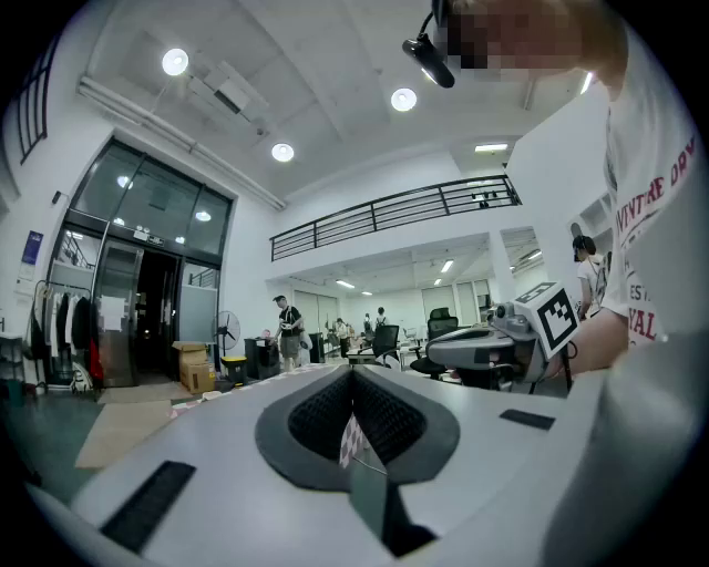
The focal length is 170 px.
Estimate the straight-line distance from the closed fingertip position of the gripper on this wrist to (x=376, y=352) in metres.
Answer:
2.771

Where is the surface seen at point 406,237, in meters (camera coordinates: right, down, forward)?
(1.058, -0.900, 3.076)

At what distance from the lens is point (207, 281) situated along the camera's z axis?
3236mm

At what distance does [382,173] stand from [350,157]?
101.2 centimetres

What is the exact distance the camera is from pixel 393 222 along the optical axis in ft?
11.282

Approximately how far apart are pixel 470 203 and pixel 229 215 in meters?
5.819

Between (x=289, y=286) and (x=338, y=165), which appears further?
(x=289, y=286)

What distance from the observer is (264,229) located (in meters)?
4.628

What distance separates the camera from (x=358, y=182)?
400.3 cm

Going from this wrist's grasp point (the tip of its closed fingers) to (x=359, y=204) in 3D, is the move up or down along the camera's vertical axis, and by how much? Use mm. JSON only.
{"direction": "up", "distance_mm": 2004}

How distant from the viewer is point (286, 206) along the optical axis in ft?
16.417

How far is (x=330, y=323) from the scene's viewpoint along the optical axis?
23.158 feet

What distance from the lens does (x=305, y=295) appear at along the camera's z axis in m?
6.311

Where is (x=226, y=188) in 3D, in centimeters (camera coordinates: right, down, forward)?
(-326.4, -250.7, 344.0)

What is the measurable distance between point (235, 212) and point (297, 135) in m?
2.596

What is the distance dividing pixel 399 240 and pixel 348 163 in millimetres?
2761

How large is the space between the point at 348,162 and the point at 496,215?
3.770 meters

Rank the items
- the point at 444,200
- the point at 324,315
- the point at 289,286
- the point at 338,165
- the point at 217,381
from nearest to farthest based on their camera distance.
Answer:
the point at 217,381
the point at 444,200
the point at 338,165
the point at 289,286
the point at 324,315

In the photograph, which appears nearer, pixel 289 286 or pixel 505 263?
pixel 505 263

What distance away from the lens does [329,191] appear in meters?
4.350

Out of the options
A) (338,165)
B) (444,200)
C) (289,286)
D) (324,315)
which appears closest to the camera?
(444,200)

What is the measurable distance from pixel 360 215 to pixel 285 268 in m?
2.330

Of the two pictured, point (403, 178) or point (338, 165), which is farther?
point (338, 165)

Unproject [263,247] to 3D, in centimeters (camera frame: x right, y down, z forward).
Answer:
(-257.8, -107.6, 452.7)

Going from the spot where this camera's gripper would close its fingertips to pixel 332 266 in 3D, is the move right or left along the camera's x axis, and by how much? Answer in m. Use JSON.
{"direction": "left", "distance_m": 0.426}

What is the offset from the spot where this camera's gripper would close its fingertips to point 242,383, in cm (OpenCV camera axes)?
(-204.0, 181.1, 241.7)

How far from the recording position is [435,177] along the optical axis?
125.22 inches
